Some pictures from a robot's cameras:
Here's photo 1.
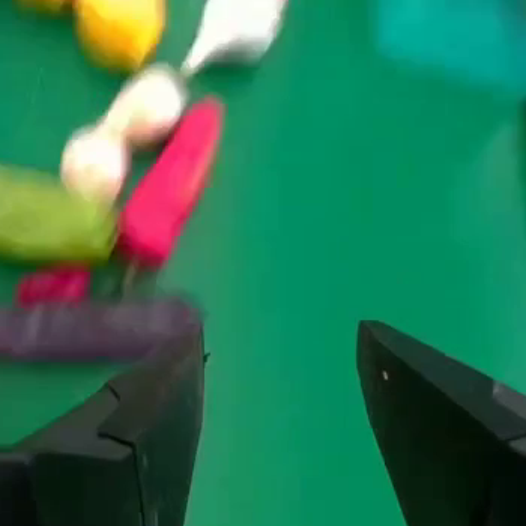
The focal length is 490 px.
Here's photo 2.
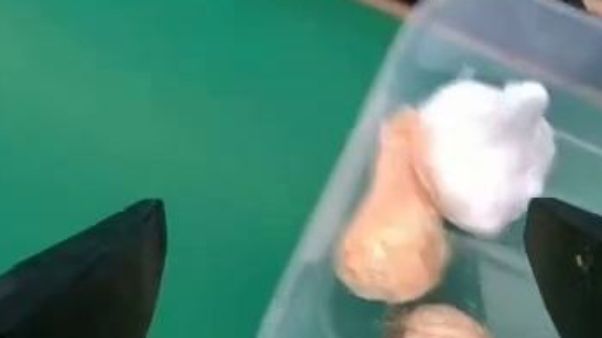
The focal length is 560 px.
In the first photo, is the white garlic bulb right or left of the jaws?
Left.
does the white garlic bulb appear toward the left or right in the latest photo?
Right.
